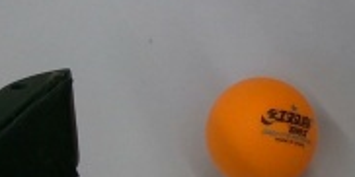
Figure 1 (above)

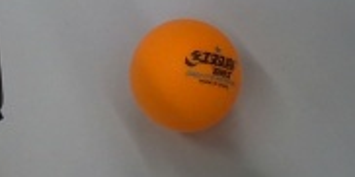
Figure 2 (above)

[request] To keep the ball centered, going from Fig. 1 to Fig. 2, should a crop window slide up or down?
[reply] up
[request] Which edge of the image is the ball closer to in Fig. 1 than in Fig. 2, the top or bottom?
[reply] bottom
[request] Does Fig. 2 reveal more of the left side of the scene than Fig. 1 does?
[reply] no
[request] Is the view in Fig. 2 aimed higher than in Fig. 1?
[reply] no
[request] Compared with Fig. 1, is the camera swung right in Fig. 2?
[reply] yes
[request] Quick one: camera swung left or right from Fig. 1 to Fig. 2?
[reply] right
